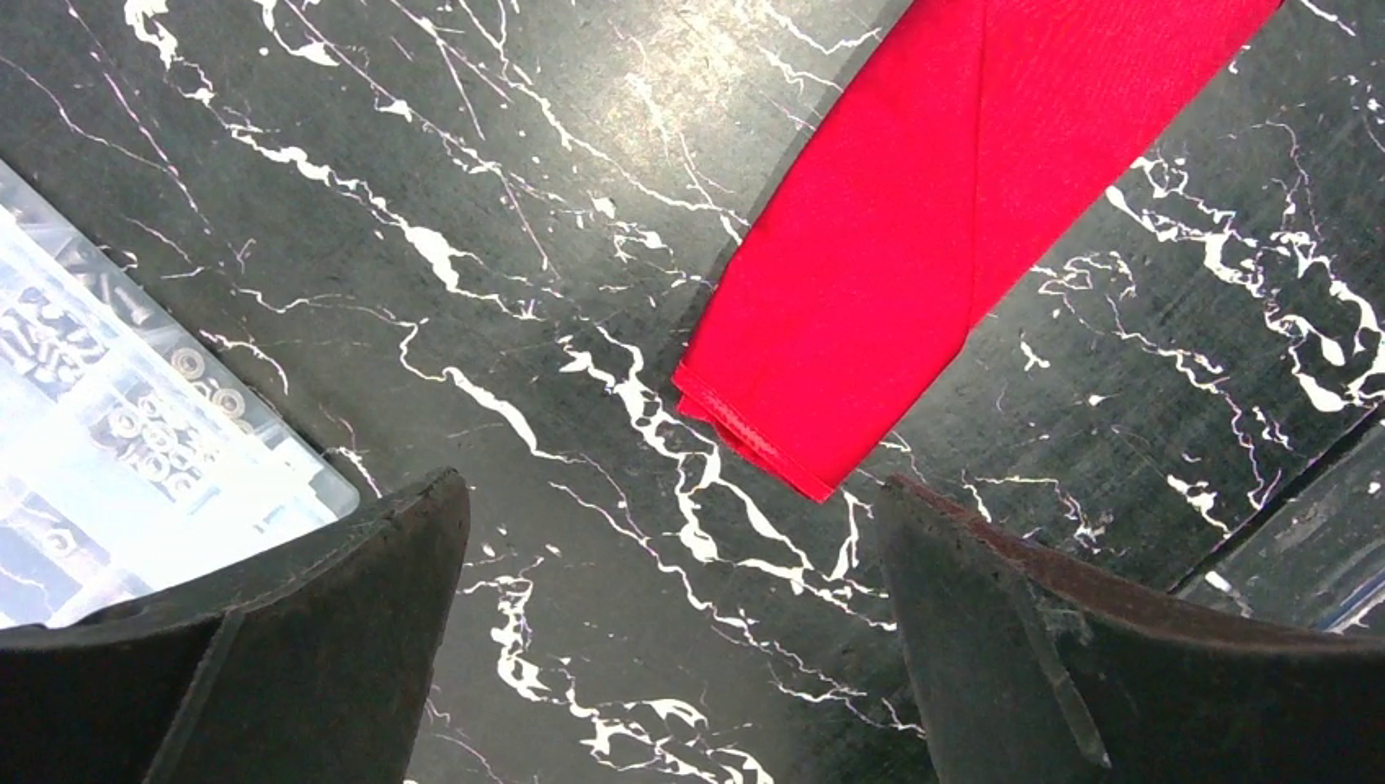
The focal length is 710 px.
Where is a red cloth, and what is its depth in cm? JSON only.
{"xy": [1011, 97], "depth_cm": 24.1}
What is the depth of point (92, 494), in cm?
26.9
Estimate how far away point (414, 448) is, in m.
0.30
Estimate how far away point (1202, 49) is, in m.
0.24
